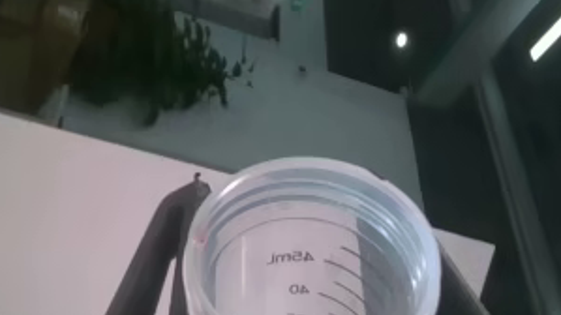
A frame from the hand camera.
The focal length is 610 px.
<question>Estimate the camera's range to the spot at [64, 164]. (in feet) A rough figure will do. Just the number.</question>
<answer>4</answer>
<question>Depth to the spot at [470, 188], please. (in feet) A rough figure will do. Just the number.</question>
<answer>15</answer>
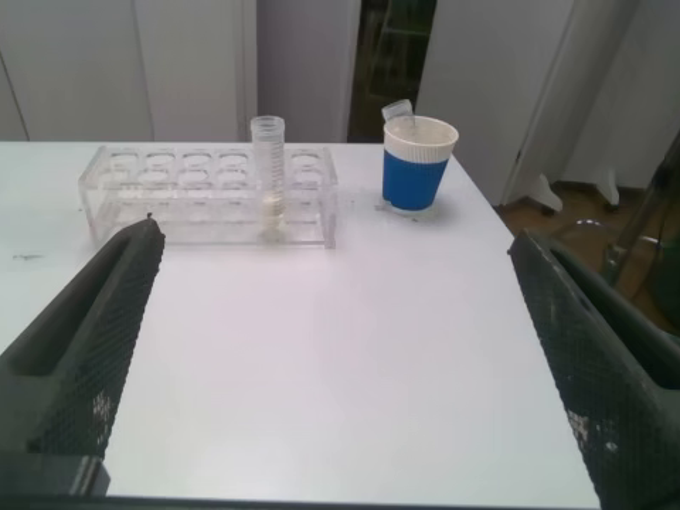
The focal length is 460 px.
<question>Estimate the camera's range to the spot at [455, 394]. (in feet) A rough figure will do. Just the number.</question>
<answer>1</answer>
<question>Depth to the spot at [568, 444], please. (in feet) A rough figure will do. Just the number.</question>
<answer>1</answer>
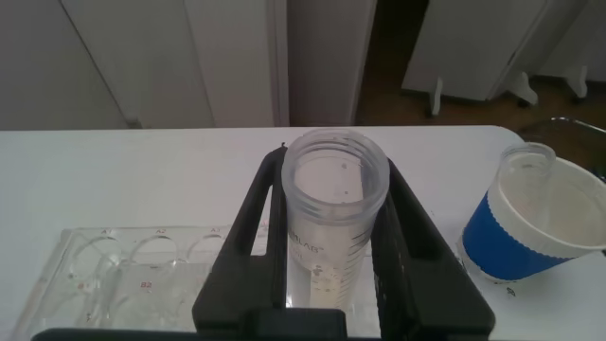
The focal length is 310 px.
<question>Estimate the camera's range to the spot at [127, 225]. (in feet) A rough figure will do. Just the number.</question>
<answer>1</answer>
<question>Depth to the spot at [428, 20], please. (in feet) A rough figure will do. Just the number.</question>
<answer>4</answer>
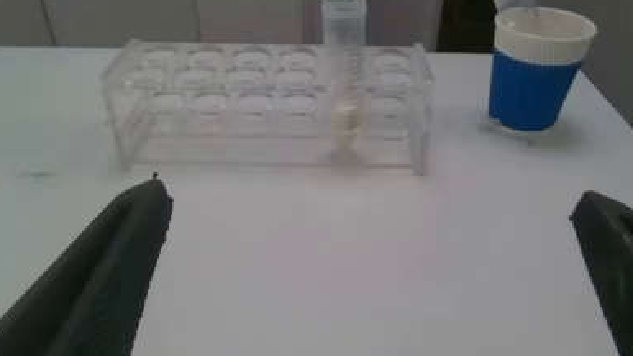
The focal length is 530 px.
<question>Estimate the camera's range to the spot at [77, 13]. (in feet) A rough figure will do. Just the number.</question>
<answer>5</answer>
